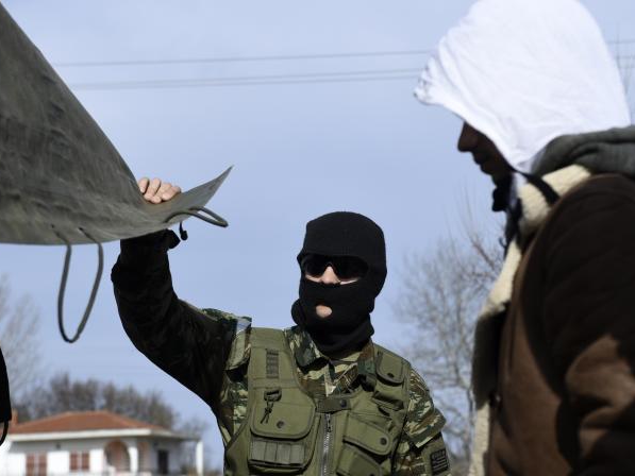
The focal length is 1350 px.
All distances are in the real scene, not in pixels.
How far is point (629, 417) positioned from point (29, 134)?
1.89 meters

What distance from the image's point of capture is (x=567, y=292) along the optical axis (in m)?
2.75

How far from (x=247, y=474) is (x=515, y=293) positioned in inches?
93.2

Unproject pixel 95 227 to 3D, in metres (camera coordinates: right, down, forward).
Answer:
(-0.61, -0.03, 3.69)

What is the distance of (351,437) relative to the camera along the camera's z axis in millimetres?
5195

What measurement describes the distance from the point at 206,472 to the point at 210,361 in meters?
70.7

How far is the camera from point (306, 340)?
548cm

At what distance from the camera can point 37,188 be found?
3541 millimetres

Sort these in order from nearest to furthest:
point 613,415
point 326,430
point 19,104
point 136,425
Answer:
point 613,415
point 19,104
point 326,430
point 136,425

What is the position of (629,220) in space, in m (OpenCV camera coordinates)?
(0.63, -0.04, 2.72)

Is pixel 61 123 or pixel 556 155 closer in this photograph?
pixel 556 155

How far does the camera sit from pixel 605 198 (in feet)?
9.10

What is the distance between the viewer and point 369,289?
5.69 meters

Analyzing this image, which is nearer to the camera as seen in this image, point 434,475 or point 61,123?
point 61,123

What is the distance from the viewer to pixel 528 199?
9.75ft

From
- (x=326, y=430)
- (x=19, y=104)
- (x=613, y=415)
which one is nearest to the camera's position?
(x=613, y=415)

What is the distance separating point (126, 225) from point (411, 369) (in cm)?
200

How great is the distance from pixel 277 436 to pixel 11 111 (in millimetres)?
1947

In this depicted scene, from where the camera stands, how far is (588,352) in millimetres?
2689

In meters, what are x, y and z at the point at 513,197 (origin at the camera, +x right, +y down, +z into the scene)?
(0.46, -0.10, 3.16)

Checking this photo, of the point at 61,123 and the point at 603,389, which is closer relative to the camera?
the point at 603,389

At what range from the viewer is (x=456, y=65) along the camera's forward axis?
316cm

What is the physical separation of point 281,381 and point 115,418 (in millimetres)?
74566
